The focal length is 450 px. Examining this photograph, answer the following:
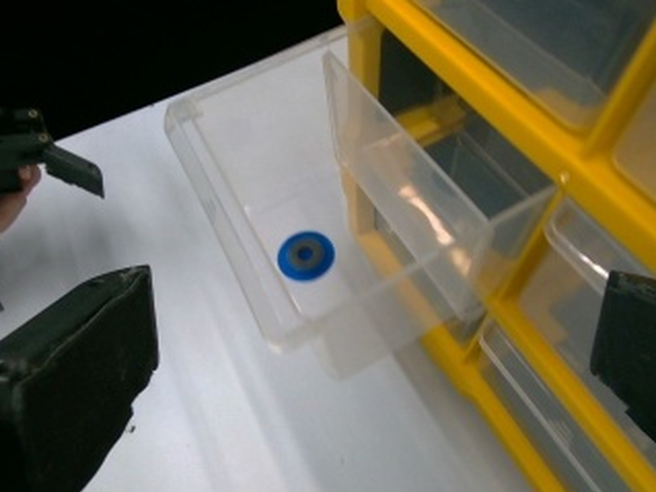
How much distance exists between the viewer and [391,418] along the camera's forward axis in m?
0.301

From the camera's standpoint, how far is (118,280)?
8.0 centimetres

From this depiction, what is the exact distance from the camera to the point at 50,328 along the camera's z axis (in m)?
0.064

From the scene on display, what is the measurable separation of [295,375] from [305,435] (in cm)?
4.1

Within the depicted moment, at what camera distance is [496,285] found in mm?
200

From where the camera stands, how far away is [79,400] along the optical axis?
0.064 m

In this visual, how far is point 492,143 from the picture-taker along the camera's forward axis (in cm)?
24.8

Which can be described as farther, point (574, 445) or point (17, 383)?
point (574, 445)

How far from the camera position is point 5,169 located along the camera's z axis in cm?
29.4

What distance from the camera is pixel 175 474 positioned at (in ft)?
0.957

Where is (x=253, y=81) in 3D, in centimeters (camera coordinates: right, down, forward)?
(-3.2, -7.2, 19.6)

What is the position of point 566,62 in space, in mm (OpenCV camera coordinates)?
(70, -54, 131)

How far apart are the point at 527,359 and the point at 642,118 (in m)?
0.125

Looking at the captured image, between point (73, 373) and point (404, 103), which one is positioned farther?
point (404, 103)

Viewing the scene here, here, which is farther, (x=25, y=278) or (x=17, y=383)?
(x=25, y=278)

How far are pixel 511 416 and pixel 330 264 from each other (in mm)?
156

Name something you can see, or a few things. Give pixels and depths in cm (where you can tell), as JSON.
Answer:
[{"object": "blue ring", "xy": [305, 252]}, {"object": "drawer", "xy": [233, 155], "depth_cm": 22.2}]

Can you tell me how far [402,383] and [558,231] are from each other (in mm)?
191
